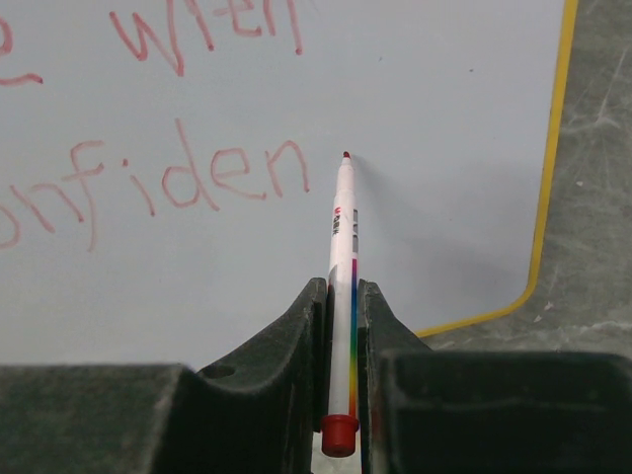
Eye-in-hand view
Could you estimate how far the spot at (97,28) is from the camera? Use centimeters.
17.6 centimeters

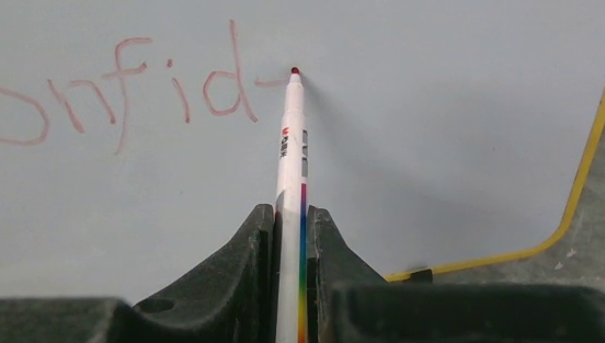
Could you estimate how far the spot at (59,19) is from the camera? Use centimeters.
18.0 centimeters

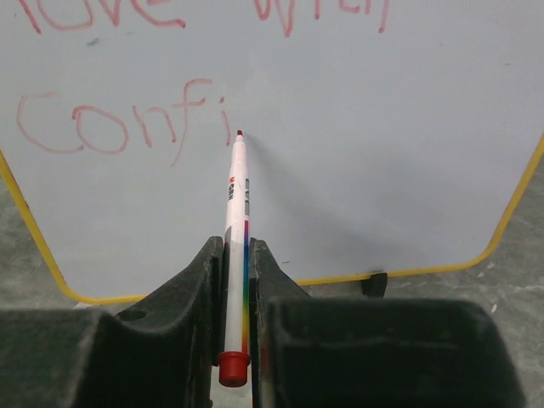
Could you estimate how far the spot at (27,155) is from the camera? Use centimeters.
21.0 centimeters

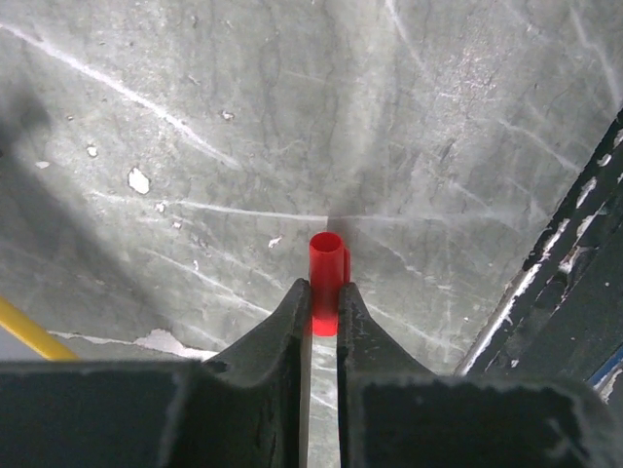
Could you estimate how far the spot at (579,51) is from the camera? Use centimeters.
10.1 centimeters

